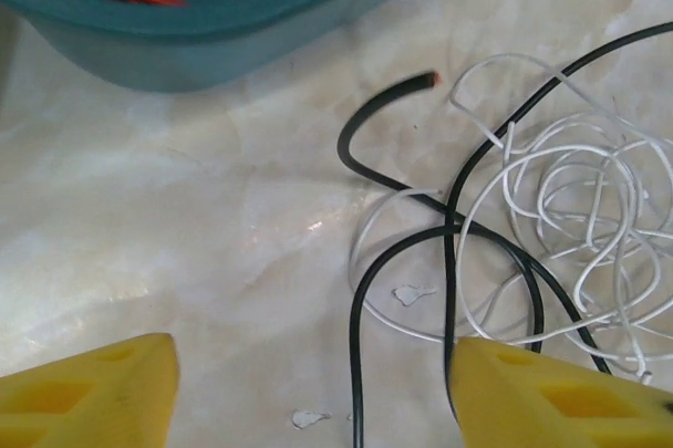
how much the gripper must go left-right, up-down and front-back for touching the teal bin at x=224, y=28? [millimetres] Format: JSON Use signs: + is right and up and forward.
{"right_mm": -16, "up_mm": 65, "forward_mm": 11}
